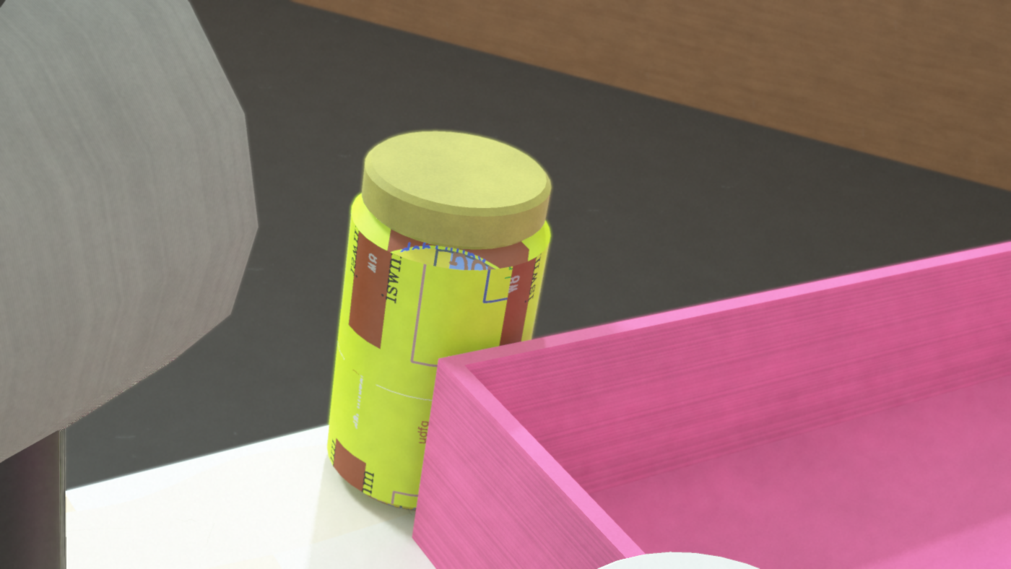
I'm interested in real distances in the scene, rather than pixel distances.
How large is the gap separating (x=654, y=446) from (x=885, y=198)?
2.378 m

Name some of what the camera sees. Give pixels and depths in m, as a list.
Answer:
- jar (428,292): 0.442 m

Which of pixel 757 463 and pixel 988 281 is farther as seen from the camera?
pixel 988 281

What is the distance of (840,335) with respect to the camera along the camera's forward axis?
548mm

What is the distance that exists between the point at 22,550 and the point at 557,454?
0.858 ft

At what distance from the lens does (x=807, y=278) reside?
7.893 feet

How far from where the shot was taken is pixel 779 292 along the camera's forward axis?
1.704 feet

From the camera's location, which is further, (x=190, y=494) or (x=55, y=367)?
(x=190, y=494)

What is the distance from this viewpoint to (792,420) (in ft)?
1.836

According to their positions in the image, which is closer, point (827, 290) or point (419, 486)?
point (419, 486)

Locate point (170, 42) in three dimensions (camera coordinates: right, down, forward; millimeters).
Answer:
(-59, -43, 242)

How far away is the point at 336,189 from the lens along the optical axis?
243.4 centimetres

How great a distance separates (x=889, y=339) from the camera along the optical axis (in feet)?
1.864

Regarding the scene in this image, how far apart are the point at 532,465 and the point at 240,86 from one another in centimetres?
248.2

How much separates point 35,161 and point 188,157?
0.108 feet

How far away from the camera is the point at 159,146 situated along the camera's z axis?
0.234m

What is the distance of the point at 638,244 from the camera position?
2.423 meters

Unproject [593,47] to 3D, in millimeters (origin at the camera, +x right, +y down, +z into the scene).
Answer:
(200, -535, 3085)
